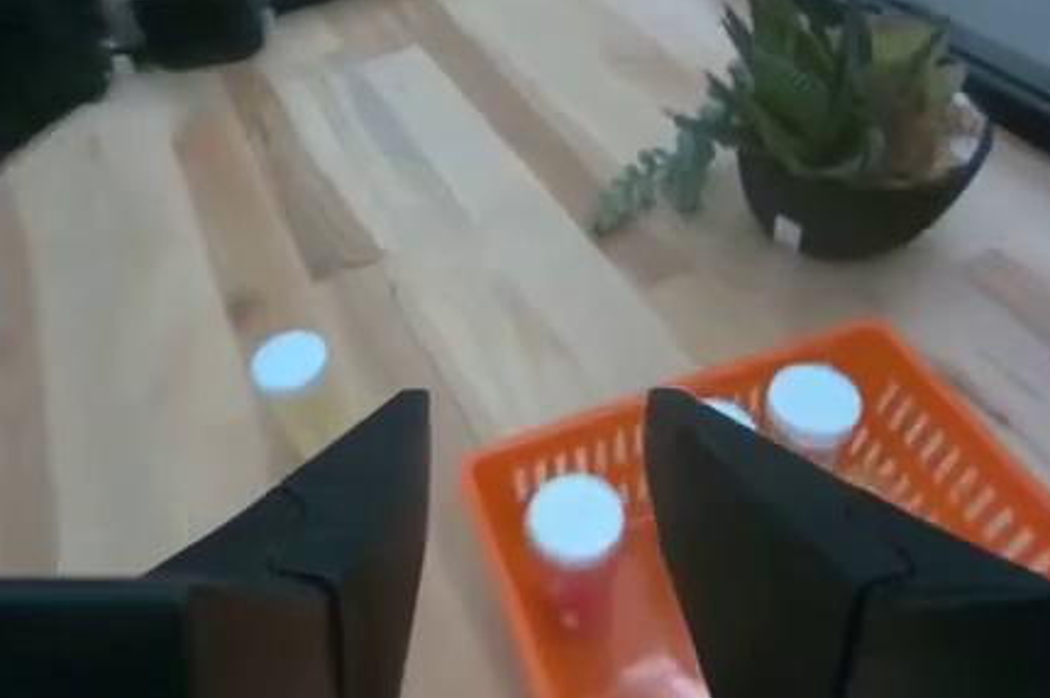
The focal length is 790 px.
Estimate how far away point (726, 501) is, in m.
0.08
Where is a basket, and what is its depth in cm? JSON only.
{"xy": [926, 457], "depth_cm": 25.2}
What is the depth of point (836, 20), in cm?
48.7
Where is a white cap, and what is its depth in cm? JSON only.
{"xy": [577, 506], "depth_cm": 22.3}
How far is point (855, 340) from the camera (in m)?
0.26
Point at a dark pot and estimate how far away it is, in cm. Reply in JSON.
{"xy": [833, 218], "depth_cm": 32.8}
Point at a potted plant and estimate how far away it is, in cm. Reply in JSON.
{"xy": [848, 123], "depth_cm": 30.1}
